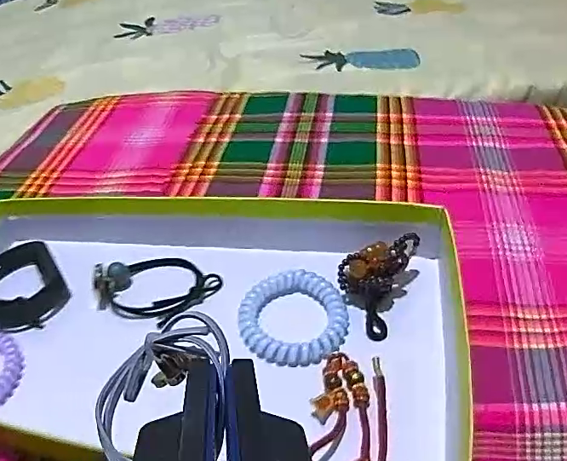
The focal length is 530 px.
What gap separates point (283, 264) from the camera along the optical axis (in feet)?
0.937

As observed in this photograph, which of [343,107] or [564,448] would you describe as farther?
[343,107]

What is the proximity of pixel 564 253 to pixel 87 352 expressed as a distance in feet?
0.885

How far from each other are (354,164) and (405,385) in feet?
0.594

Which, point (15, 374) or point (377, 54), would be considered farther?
point (377, 54)

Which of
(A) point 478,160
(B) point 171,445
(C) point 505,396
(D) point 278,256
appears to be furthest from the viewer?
(A) point 478,160

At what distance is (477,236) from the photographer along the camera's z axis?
0.965 feet

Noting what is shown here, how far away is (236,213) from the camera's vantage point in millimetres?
288

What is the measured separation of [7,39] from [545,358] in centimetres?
119.3

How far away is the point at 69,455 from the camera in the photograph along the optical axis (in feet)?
0.602

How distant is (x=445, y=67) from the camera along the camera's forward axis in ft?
2.187

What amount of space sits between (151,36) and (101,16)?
0.806 ft

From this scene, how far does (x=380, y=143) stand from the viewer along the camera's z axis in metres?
0.381

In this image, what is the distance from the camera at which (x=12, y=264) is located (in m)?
0.295

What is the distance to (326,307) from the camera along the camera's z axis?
0.253 m

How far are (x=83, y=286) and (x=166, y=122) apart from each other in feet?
0.651

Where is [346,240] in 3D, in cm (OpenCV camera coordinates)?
(3.5, 0.5, 28.3)

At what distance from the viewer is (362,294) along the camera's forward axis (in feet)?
0.830

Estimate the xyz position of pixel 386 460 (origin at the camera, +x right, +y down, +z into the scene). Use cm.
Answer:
(4.4, 9.1, 19.3)

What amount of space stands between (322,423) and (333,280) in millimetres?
85

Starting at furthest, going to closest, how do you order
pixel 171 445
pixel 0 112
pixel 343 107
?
pixel 0 112 → pixel 343 107 → pixel 171 445

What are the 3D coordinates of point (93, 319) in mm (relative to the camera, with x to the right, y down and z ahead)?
(-100, 47, 261)
